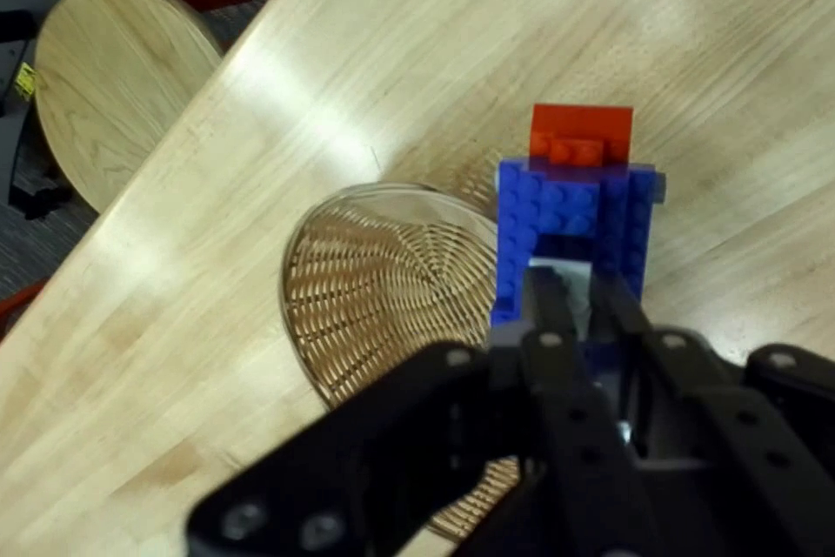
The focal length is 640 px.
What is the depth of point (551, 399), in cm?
10.0
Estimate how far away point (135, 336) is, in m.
0.470
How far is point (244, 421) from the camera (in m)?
0.465
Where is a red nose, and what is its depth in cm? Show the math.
Position in the image: (582, 135)
Opposite edges: (530, 135), (630, 138)
Span in pixels = sqrt((630 - 530)^2 + (138 - 135)^2) = 100 px
Actual span: about 3.0 cm
Depth = focal length * actual span / span in pixels = 640 * 3.0 / 100 = 19.2 cm
